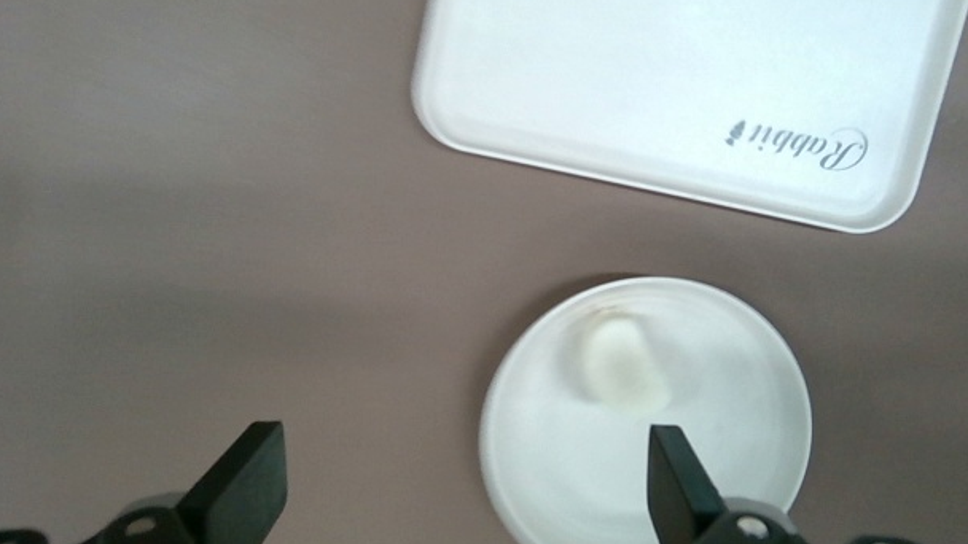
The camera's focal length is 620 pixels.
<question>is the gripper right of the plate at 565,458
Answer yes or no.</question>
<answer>no</answer>
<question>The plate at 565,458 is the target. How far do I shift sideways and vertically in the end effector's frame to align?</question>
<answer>right by 49 mm, down by 105 mm</answer>
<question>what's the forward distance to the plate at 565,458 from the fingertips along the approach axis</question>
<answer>221 mm</answer>
